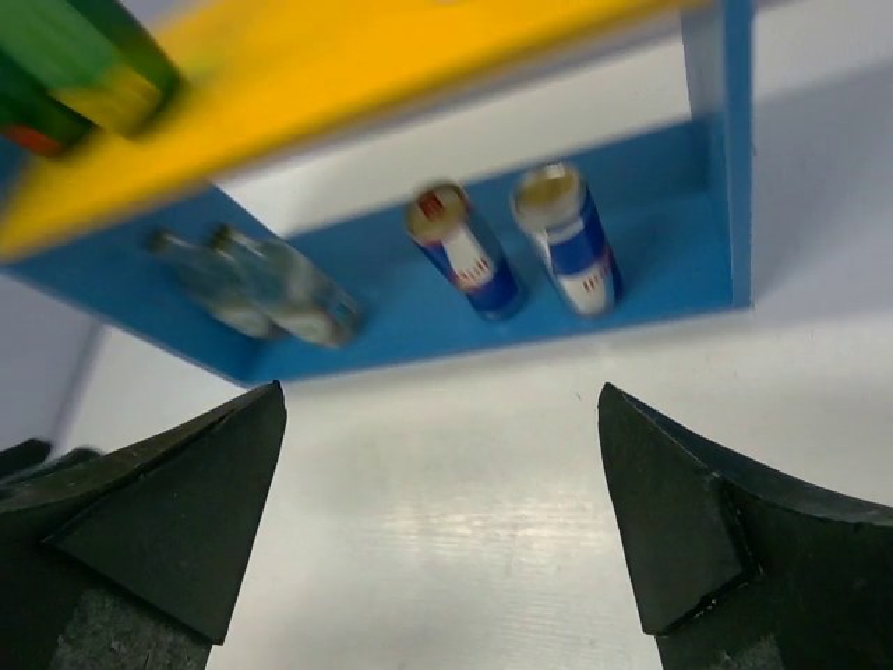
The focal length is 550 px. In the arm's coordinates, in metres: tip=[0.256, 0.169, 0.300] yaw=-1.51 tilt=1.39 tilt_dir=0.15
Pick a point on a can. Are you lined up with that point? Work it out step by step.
Can: pixel (553, 205)
Going straight down, the gripper lands at: (638, 539)
Offset right in the image ~ -0.001 m
Offset up in the image ~ 0.183 m
Image right, in the arm's axes = (cos(yaw), sin(yaw)) = (cos(-1.51), sin(-1.51)) = (0.061, -0.998)
Image up, in the arm's axes = (-sin(yaw), cos(yaw)) = (0.998, 0.061)
Move = offset right * image right + offset up * image up = -0.001 * (0.061, -0.998) + 0.183 * (0.998, 0.061) = (0.183, 0.012) m
Goal = tip + move = (0.256, 0.169) + (0.183, 0.012) = (0.439, 0.181) m
Length of the move = sqrt(0.183**2 + 0.012**2) = 0.183 m
Lined up (within 0.02 m)? 0.183 >= 0.02, so no
